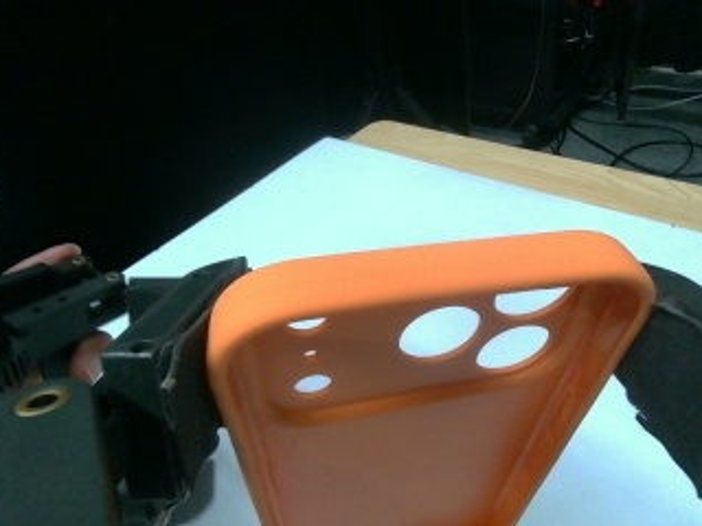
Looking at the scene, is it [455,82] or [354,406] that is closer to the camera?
[354,406]

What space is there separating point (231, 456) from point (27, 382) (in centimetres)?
14.4

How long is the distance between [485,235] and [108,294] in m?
0.30

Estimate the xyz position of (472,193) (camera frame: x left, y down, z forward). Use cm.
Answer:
(-11.8, -6.6, 45.2)

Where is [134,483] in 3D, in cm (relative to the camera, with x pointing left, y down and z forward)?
(3.2, 3.3, 7.2)

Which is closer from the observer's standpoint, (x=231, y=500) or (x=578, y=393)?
(x=578, y=393)

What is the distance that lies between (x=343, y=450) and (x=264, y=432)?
0.059 feet

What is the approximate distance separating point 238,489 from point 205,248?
0.831ft

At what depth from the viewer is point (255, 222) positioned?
0.49m

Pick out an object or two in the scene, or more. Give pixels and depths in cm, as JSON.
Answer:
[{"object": "orange phone case", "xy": [431, 384], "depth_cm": 9.1}]

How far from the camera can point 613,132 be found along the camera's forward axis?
1.60 metres

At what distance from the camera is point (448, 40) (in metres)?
1.40

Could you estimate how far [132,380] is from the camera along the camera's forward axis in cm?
6.6

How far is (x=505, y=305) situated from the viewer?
1.119 feet

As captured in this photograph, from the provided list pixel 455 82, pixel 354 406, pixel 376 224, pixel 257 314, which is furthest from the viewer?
pixel 455 82

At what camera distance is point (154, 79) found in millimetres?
1012

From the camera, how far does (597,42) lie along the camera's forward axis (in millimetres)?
1596

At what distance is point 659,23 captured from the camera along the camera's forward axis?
68.02 inches
